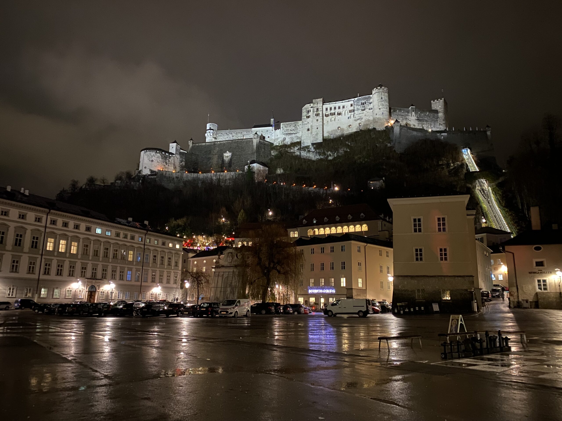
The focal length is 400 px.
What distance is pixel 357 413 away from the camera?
18.2 ft

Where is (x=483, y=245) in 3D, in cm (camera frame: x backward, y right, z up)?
(-6238, 3156, -543)

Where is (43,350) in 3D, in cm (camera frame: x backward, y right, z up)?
(-1159, -689, -406)

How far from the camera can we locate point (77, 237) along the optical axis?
57.9 m

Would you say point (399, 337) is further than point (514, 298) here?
No

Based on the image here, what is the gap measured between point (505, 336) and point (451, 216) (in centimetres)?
2691

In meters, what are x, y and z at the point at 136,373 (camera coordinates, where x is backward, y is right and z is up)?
(-8.33, -3.01, -3.39)

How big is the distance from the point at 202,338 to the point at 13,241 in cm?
4551

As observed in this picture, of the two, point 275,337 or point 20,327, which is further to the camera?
point 20,327

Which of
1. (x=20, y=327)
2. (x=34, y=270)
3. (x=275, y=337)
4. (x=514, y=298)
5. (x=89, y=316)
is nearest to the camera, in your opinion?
(x=275, y=337)

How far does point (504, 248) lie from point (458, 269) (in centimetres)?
1113

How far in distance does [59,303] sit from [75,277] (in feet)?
37.2

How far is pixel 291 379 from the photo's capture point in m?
7.86

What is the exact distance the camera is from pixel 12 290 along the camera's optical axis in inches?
1922

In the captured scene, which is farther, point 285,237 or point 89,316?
point 285,237

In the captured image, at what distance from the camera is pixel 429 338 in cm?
1614

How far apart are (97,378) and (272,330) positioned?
12896 mm

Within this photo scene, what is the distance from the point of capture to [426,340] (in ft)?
49.6

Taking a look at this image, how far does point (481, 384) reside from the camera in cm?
746

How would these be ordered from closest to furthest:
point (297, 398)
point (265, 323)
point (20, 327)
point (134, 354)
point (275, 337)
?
1. point (297, 398)
2. point (134, 354)
3. point (275, 337)
4. point (20, 327)
5. point (265, 323)

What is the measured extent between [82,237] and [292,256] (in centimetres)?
3269

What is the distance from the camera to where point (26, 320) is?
2672 cm

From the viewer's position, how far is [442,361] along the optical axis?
1030 centimetres
